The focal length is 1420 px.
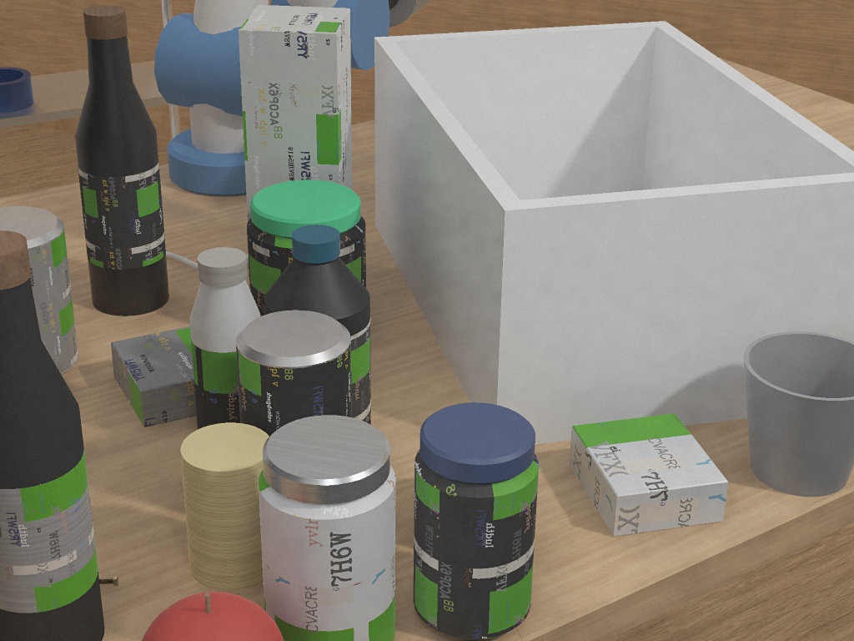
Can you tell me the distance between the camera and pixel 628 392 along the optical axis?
94.1 centimetres

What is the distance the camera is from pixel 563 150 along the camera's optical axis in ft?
4.13

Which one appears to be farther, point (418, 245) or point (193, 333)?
point (418, 245)

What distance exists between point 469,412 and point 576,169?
56.3cm

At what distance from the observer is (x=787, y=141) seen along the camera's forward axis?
1.02 meters

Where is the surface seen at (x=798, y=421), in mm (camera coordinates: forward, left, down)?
(858, -225, 61)

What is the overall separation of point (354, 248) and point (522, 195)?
0.28 metres

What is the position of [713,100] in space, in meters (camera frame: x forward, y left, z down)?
(1.130, -0.228, -0.175)

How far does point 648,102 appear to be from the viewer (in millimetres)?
1258

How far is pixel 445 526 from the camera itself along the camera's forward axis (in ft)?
2.39

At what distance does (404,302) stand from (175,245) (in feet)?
0.73

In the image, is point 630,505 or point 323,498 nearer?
point 323,498

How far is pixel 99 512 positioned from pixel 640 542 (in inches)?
12.90

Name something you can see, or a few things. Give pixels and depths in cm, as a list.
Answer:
- bottle (119, 177): 104.6 cm

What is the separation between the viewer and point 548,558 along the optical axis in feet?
2.72

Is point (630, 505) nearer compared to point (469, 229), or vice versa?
point (630, 505)

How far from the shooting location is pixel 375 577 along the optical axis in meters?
0.71

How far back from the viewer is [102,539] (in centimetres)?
84.1
